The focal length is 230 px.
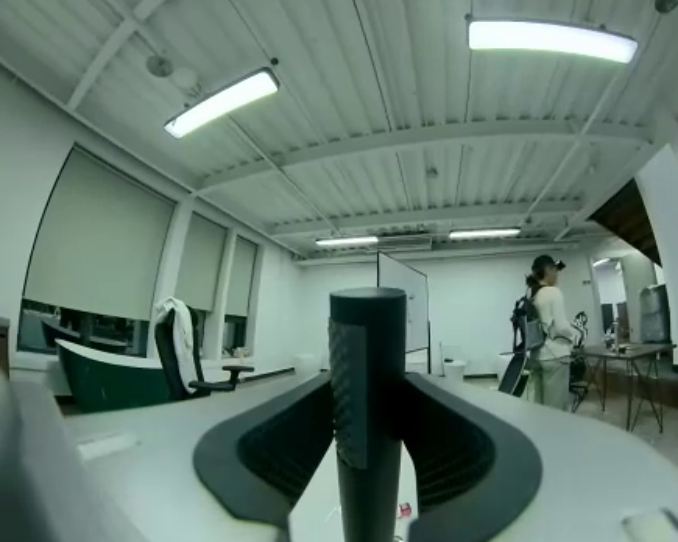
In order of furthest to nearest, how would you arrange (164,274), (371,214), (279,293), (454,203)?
1. (279,293)
2. (371,214)
3. (454,203)
4. (164,274)

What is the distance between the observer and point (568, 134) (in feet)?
4.485

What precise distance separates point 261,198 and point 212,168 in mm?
877

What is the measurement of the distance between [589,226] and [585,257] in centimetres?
89.7

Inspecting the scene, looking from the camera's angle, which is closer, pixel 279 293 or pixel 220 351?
pixel 220 351

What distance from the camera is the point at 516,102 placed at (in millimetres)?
1421

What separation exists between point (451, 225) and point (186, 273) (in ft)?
14.559

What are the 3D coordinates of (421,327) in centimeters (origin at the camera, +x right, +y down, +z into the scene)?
(91.7, 65.0, 251.5)

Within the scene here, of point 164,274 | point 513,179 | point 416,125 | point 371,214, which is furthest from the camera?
point 371,214

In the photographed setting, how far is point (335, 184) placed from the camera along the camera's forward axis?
3.089 metres

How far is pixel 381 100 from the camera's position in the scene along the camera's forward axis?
5.705 ft

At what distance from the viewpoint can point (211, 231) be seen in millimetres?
3684

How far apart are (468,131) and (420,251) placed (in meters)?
2.985

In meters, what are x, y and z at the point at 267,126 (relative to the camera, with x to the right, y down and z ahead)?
(-0.756, -1.434, 2.139)

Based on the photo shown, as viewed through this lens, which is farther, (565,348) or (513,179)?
(513,179)

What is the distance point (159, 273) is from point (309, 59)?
9.968ft

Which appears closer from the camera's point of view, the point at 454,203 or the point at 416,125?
the point at 416,125

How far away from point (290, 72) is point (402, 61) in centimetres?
87.8

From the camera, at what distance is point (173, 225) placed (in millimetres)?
2976

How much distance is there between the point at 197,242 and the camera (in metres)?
3.449

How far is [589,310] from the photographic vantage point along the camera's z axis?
3.154 meters

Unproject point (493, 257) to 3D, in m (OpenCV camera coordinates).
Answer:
(3.168, -0.257, 4.243)

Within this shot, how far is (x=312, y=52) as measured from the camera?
135.7 cm
